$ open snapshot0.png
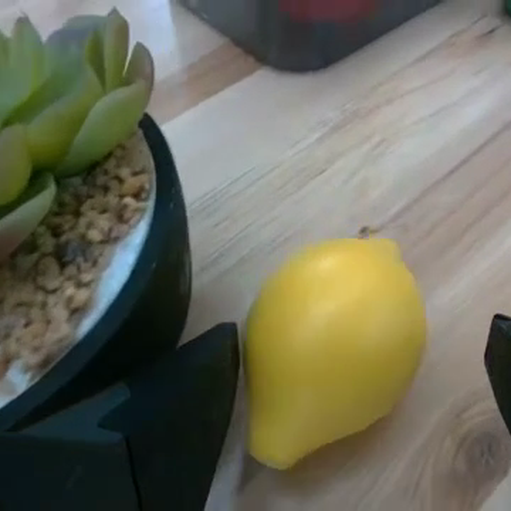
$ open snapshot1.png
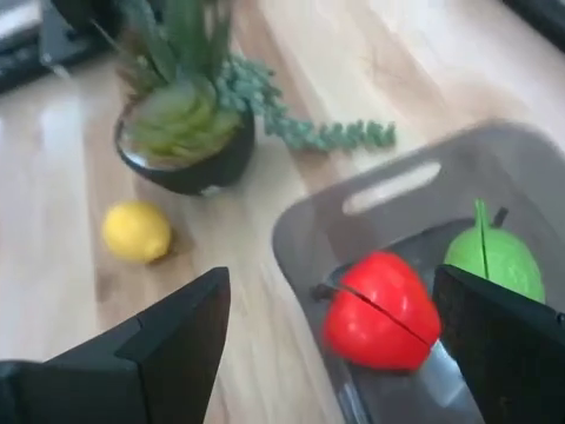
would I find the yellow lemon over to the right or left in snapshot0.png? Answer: right
